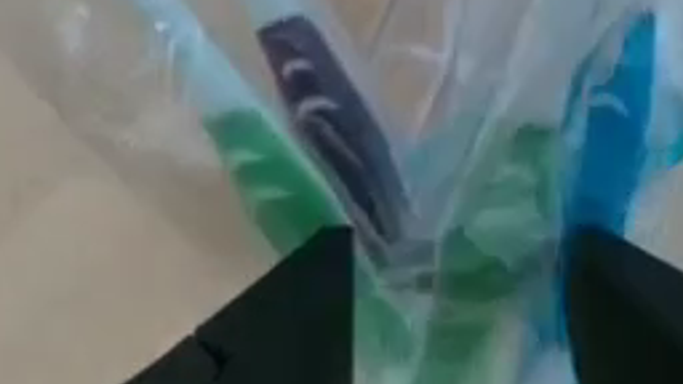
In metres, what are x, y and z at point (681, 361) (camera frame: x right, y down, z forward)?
(0.029, 0.014, 0.074)

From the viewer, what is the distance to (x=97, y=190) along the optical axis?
0.716 feet

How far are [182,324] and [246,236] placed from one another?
0.083 feet

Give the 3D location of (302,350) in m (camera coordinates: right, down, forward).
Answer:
(-0.003, 0.013, 0.074)

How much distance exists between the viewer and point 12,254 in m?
0.212

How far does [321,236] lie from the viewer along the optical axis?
10.3 centimetres

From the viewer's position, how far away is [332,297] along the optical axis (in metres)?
0.087

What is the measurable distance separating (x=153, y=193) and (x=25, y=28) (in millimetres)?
63

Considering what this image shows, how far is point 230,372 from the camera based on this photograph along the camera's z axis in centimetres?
7.0

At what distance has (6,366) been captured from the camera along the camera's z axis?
0.665ft

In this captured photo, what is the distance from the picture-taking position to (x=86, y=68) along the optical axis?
23.1cm

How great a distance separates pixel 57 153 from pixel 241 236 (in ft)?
0.174

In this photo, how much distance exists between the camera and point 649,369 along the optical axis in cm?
8.1

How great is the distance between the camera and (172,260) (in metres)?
0.211

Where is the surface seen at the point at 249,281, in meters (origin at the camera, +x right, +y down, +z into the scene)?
(-0.022, 0.021, 0.209)
